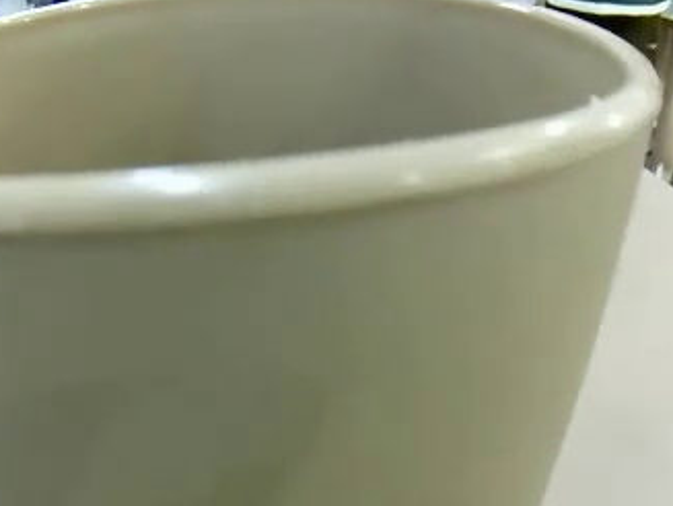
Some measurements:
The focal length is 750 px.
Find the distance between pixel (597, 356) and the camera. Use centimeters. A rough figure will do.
30 cm
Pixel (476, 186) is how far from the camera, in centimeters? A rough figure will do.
5 cm
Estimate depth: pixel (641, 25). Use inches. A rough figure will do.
71 in
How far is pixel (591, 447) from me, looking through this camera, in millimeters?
252 mm
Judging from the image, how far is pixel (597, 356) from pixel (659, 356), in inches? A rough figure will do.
1 in
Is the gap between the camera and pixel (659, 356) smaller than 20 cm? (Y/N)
N
